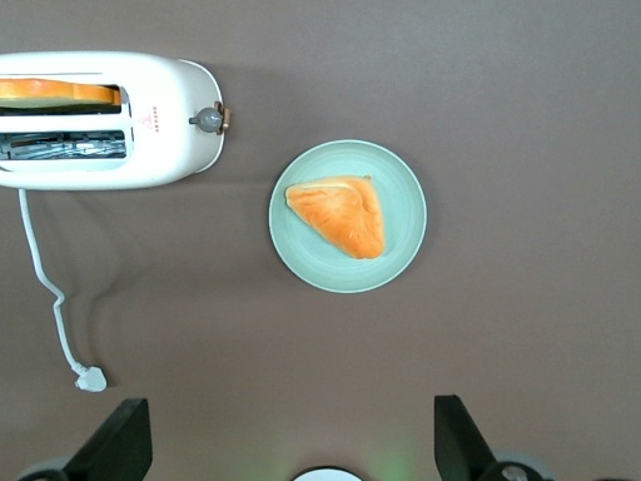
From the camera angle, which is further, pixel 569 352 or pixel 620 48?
pixel 569 352

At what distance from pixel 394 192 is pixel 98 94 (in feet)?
1.165

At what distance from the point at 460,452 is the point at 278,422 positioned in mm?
658

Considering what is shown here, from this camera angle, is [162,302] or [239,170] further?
[162,302]

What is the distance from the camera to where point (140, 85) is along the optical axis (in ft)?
1.439

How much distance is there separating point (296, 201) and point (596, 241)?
15.89 inches

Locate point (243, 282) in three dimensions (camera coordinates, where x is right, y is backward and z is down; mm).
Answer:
(-105, -663, 57)

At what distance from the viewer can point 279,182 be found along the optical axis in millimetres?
606

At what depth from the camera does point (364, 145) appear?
1.971ft

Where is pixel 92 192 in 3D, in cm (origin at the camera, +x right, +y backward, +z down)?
(-30.0, -63.4, -6.4)

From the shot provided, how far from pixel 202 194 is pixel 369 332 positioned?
29.6cm

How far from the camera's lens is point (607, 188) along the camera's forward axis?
2.021 ft

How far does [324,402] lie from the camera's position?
711 millimetres

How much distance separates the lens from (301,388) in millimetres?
706

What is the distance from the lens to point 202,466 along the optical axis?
74.7cm

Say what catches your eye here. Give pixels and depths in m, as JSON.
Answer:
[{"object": "button", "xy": [209, 119], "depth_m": 0.470}]

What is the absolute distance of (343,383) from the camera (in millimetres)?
702

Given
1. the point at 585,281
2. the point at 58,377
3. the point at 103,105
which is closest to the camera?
the point at 103,105
